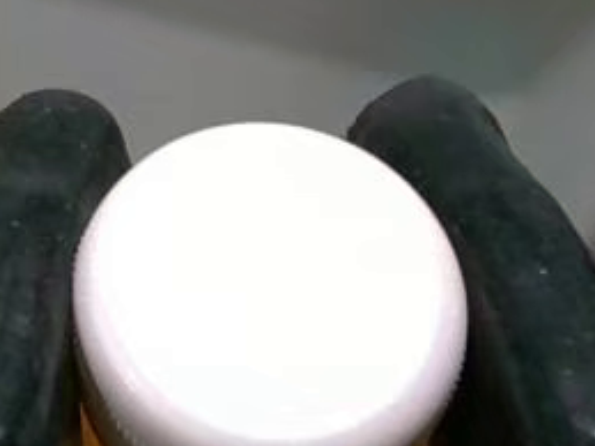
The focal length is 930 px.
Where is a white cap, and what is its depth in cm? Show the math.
Position in the image: (272, 316)
Opposite edges: (90, 223), (426, 431)
Apparent size = √((426 − 90)² + (431 − 223)²) = 395 px
Real size ≈ 2.8 cm
Distance from the camera = focal length × real size ÷ apparent size = 930 × 2.8 ÷ 395 = 6.6 cm
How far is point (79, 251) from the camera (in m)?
0.070
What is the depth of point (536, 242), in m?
0.068
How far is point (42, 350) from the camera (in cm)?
6.0
